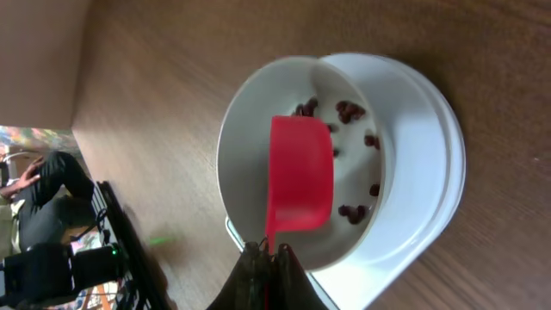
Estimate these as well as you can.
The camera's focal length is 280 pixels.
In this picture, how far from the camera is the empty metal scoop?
I'd need a view that shows the empty metal scoop, and this one doesn't.
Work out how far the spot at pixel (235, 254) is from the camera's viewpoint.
Approximately 319 millimetres.
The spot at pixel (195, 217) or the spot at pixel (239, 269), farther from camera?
The more distant is the spot at pixel (195, 217).
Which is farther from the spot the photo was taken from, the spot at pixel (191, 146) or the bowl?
Farther: the spot at pixel (191, 146)
